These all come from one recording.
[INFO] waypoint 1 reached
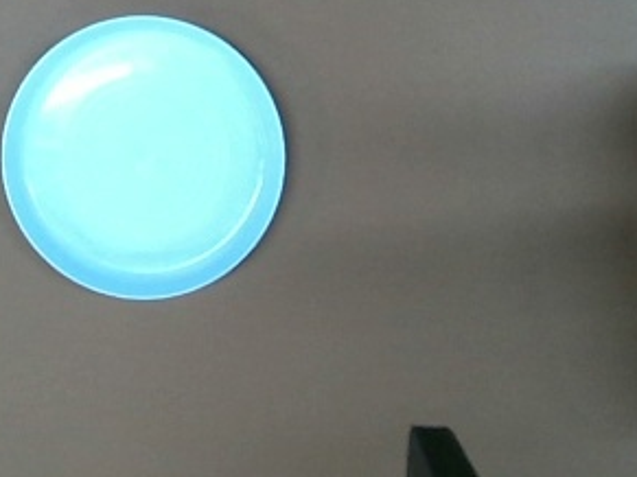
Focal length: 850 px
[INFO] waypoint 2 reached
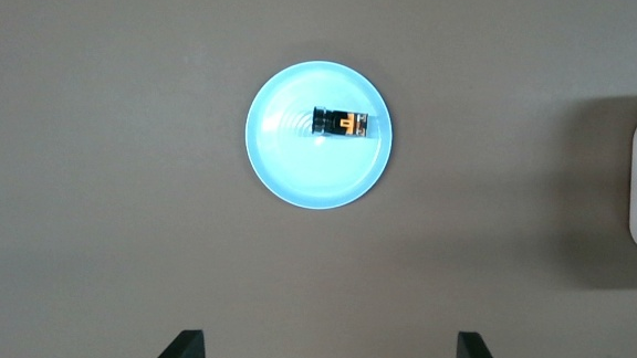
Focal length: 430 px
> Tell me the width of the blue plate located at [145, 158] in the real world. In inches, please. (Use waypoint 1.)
approx. 7.3 inches
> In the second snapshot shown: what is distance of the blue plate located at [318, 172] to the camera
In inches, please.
approx. 22.0 inches
